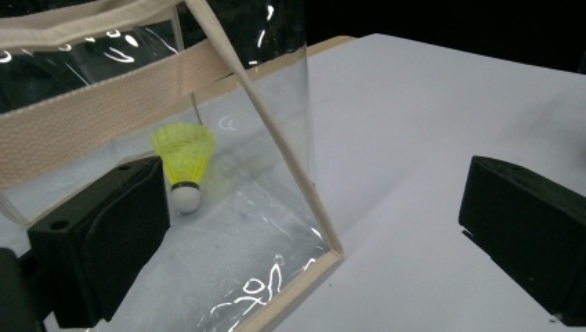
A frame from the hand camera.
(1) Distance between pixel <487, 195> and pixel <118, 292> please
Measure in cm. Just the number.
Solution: 9.5
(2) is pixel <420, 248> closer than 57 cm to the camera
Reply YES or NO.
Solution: YES
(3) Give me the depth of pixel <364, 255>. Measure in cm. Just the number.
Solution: 24.0
